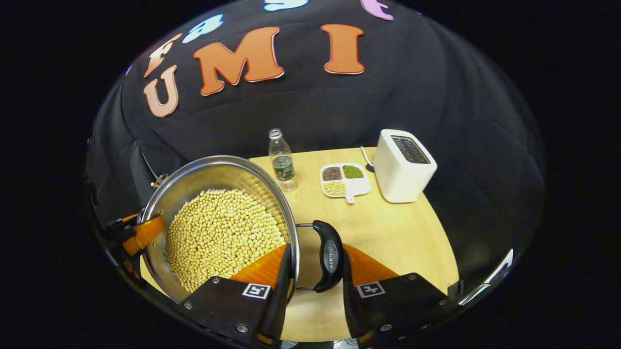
1. Is the surface at [335, 196] in front of the surface at [210, 272], as seen from the camera?
Nope.
2. From the viewpoint of this shot, is the surface at [384, 151] under 900 millimeters away?
Yep.
3. Please report the distance between the lens and the surface at [361, 165]. Give it in millimetres. Use a full sentence.
The camera's distance to the surface at [361, 165] comes out to 561 millimeters.
